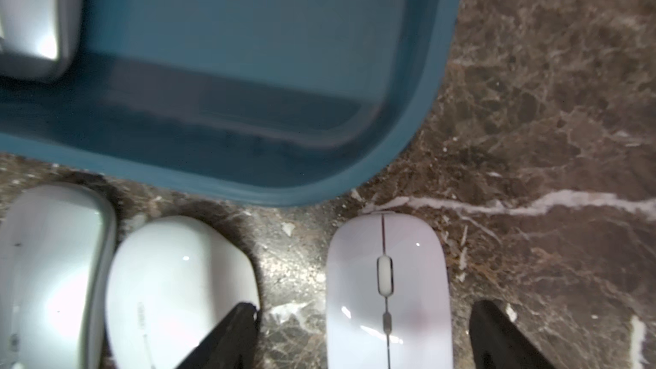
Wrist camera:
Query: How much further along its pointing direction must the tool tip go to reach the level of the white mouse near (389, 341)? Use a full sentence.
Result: Only counting the approach direction, the white mouse near (389, 341) is forward of the fingertip plane by 0.017 m.
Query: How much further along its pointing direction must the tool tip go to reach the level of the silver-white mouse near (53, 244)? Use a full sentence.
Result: Only counting the approach direction, the silver-white mouse near (53, 244) is forward of the fingertip plane by 0.045 m.
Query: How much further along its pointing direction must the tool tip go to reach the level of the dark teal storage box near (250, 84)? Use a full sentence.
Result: Only counting the approach direction, the dark teal storage box is forward of the fingertip plane by 0.085 m.
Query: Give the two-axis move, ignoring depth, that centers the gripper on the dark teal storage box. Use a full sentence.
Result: In the wrist camera view, aligning the jaws with the dark teal storage box takes a move of 0.058 m to the left and 0.052 m up.
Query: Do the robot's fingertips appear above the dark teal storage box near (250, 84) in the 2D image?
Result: No.
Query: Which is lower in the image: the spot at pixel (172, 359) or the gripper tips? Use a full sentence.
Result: The spot at pixel (172, 359) is lower in the image.
